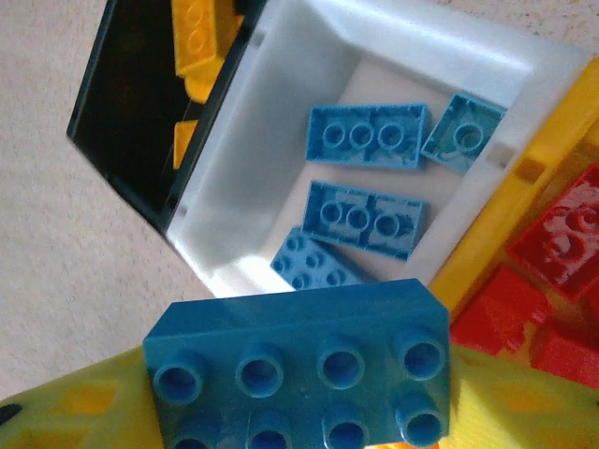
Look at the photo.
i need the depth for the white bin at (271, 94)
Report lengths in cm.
17.7 centimeters
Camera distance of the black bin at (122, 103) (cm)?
25.0 centimeters
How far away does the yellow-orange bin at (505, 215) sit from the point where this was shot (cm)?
11.1 centimeters
